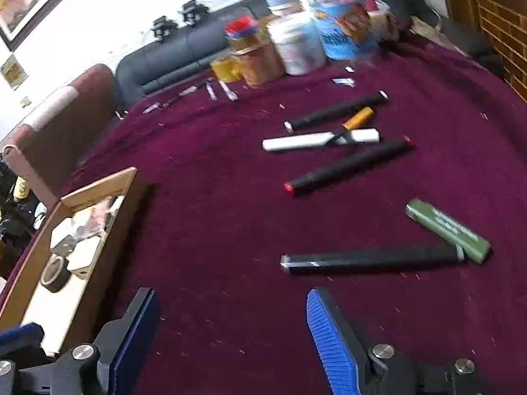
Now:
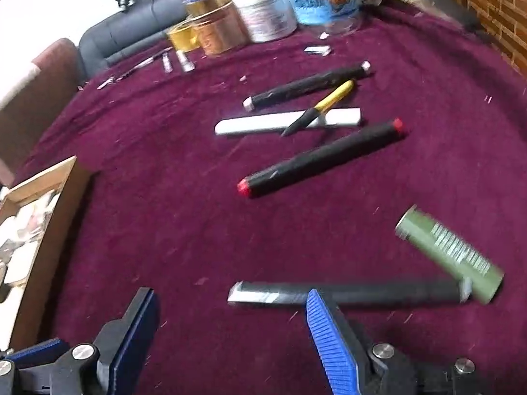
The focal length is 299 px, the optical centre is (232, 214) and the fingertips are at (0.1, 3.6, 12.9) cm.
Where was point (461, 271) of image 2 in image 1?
[456, 238]
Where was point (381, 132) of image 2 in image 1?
[395, 146]
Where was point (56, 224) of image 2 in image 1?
[118, 224]
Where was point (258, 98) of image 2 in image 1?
[296, 122]
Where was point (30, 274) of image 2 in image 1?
[95, 263]
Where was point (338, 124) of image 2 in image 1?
[362, 140]
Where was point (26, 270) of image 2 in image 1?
[89, 259]
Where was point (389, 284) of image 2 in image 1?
[398, 251]
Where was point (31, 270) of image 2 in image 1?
[96, 260]
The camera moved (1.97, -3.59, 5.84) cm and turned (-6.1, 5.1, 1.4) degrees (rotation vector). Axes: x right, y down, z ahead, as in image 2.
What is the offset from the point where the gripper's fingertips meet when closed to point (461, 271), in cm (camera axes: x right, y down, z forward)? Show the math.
Match in image 1: (456, 238)
Lens distortion: too large to triangulate
Depth by eye ~ 13.1 cm
Right of the camera ~ 13.1 cm
Down from the camera ~ 3.2 cm
Offset = (right, down, depth) - fingertips = (13.1, 3.2, 13.1) - (0.1, 3.6, 12.9) = (13.0, -0.4, 0.2) cm
Between the fingers? no
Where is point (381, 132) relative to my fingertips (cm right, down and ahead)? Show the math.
Match in image 1: (395, 146)
Lens distortion: too large to triangulate
Depth by eye ~ 21.2 cm
Right of the camera ~ 11.9 cm
Down from the camera ~ -6.6 cm
Offset = (right, down, depth) - fingertips = (11.9, -6.6, 21.2) - (0.1, 3.6, 12.9) = (11.8, -10.2, 8.3) cm
Between the fingers? no
